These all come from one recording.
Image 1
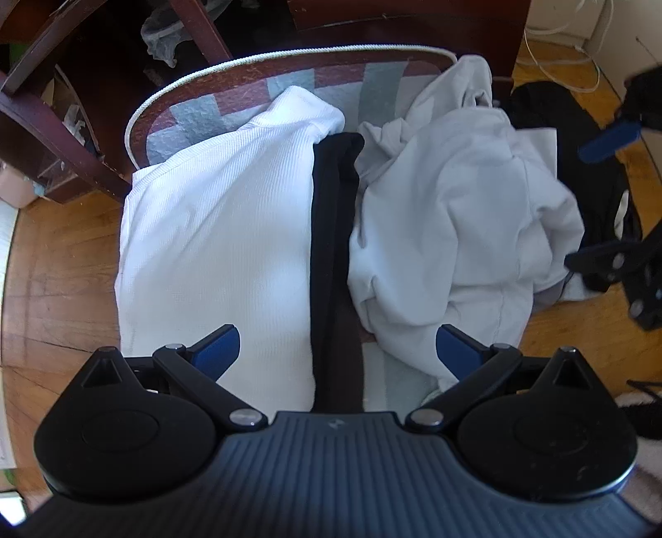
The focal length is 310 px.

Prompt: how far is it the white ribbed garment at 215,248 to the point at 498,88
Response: About 47.6cm.

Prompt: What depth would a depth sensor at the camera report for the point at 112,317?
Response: About 51.6cm.

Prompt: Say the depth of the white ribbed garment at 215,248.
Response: About 27.9cm.

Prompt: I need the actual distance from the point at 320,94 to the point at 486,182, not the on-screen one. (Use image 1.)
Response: About 23.9cm.

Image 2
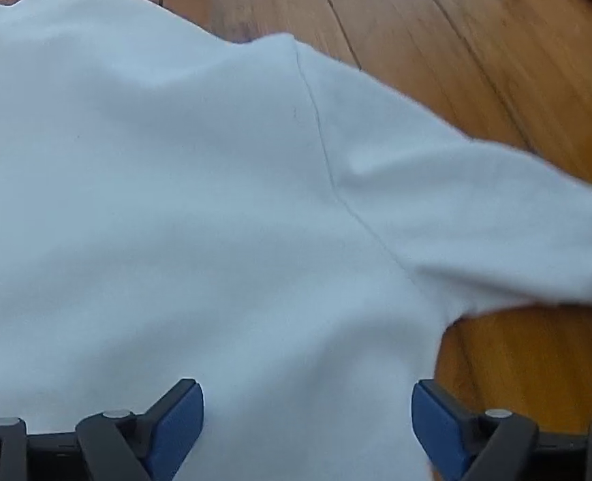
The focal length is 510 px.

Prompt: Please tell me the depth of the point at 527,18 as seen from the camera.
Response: About 59.9cm.

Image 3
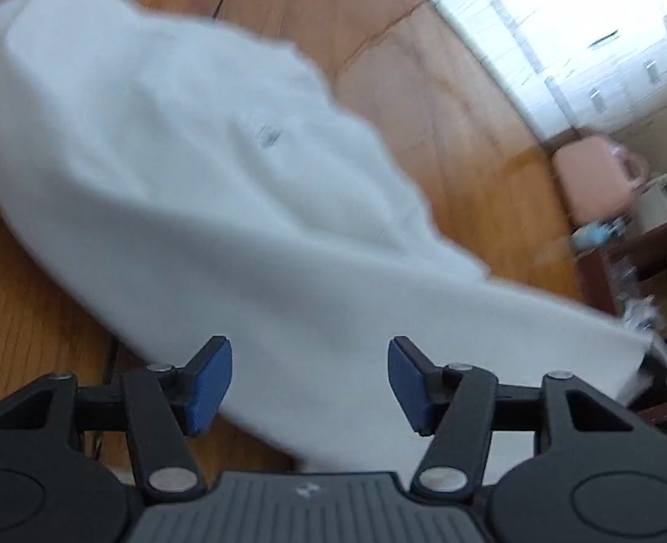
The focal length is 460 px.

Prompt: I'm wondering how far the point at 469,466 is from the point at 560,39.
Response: About 123.1cm.

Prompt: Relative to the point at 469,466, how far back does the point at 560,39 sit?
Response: About 90.0cm.

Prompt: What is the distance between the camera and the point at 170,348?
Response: About 16.5cm.

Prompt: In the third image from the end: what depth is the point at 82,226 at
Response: About 59.5cm.

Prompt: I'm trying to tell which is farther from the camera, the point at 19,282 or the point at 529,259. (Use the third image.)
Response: The point at 529,259.

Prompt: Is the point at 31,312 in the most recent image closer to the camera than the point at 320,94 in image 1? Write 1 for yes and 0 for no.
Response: 1

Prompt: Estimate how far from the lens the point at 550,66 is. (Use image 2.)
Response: About 52.0cm.

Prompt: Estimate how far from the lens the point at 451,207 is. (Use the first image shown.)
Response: About 26.5cm.

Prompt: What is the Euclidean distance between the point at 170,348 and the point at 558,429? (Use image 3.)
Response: About 13.7cm.

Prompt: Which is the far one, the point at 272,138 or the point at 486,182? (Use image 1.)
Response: The point at 272,138.

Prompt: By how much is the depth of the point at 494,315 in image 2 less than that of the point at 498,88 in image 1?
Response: 12.6cm.

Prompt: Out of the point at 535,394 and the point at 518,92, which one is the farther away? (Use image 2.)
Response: The point at 518,92.

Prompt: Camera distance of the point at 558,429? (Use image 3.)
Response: About 7.5cm.

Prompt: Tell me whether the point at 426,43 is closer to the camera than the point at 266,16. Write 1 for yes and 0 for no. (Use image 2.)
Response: 0

